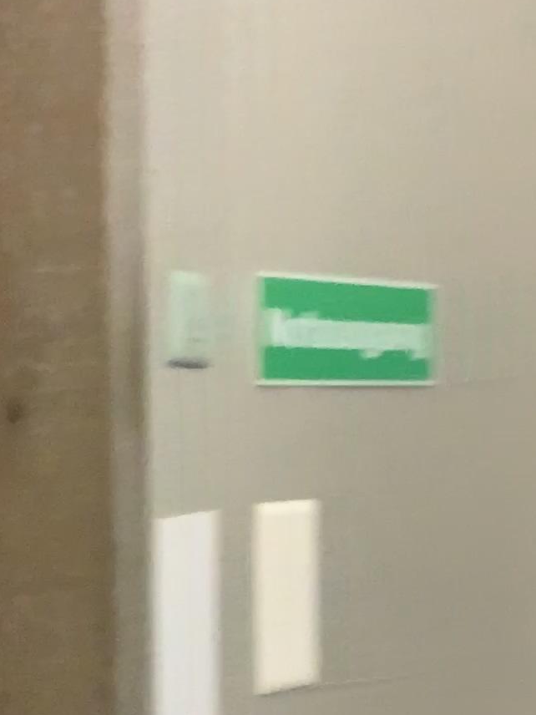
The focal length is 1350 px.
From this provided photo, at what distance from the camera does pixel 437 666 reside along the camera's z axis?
1.64 metres

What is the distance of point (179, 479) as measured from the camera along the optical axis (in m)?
1.31

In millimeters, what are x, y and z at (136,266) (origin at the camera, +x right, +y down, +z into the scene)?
(-106, -72, 1088)

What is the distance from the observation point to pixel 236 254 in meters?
1.41

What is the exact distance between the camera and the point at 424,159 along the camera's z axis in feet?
5.40

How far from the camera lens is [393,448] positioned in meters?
1.61

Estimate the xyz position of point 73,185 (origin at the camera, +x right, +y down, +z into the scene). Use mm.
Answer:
(-158, -140, 1110)

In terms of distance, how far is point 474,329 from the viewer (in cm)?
170

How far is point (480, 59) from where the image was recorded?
172cm

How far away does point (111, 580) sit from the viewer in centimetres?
108

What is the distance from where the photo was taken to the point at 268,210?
1.45 meters
